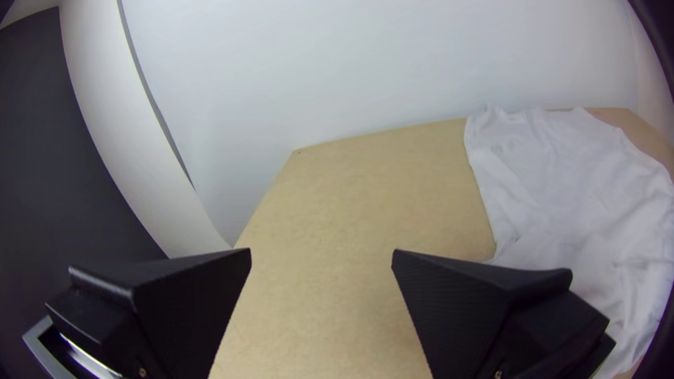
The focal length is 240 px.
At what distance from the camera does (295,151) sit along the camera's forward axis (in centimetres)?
61.1

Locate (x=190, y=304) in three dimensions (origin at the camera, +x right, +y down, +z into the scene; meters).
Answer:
(-0.038, 0.033, 0.058)

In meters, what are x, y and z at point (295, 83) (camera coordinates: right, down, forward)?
(-0.061, -0.252, 0.519)

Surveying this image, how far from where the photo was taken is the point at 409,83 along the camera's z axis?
47.5 centimetres

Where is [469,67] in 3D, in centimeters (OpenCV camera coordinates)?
(33.3, -28.3, 41.9)

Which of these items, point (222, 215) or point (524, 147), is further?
point (222, 215)

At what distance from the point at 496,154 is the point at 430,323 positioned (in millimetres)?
364

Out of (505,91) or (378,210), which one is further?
(505,91)

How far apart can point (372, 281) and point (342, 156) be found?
31.6 cm

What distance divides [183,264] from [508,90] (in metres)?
0.67

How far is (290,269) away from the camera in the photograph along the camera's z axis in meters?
0.27

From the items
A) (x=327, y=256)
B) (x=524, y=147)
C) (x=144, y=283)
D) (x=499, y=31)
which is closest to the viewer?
(x=144, y=283)

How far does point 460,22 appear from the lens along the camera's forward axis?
365 millimetres

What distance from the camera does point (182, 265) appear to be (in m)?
0.06

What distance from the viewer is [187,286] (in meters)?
0.06

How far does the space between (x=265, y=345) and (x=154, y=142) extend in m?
0.81

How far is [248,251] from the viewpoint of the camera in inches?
4.12

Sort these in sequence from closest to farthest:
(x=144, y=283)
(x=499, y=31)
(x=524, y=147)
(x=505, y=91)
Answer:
(x=144, y=283) < (x=524, y=147) < (x=499, y=31) < (x=505, y=91)

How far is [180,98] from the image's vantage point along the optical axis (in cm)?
58.0

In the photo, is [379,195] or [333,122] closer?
[379,195]

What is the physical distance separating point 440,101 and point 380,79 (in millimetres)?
148

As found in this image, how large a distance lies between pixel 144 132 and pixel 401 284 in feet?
3.03

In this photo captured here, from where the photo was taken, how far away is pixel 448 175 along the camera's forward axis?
1.063 feet
